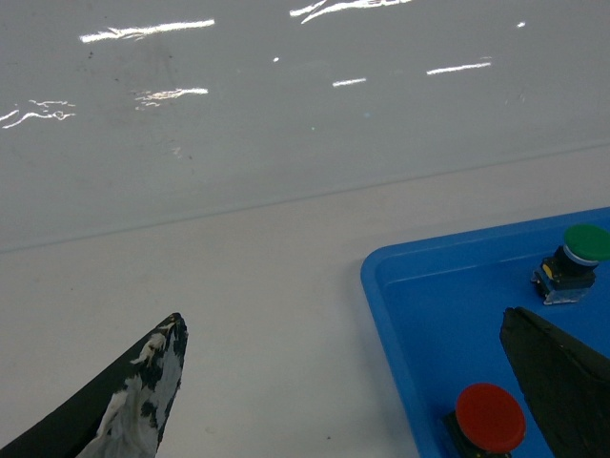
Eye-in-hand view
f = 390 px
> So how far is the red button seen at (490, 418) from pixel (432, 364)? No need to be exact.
approx. 0.10 meters
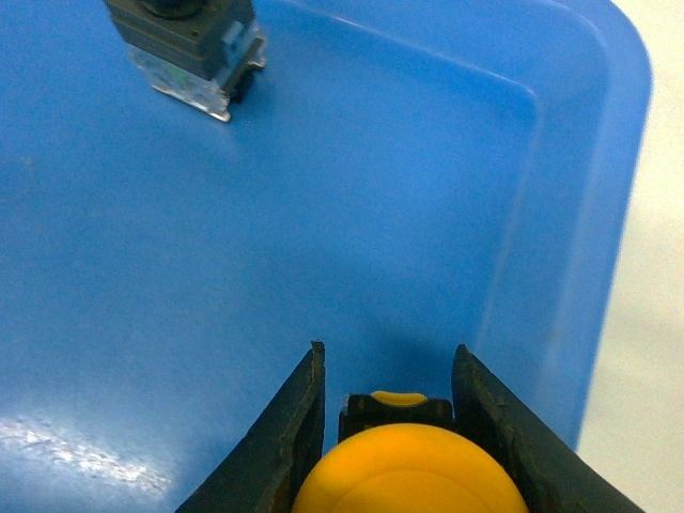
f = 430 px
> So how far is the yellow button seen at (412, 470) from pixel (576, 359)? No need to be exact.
approx. 0.08 meters
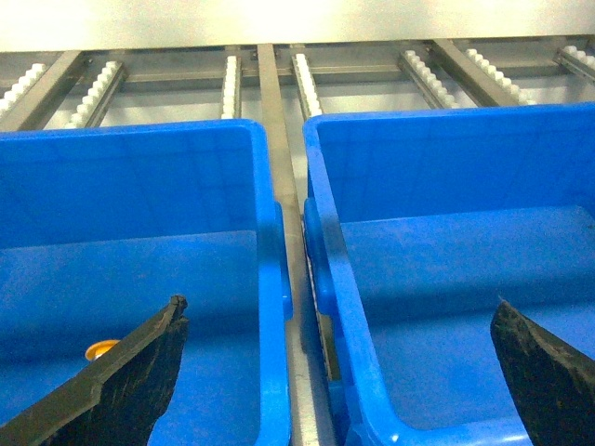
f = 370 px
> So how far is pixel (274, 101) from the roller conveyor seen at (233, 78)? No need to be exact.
approx. 0.21 meters
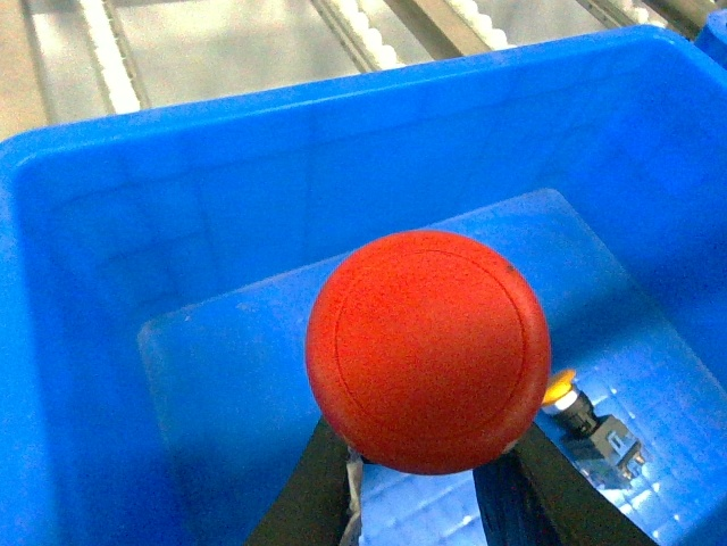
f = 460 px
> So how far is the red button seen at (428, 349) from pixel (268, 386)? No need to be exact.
approx. 0.27 meters
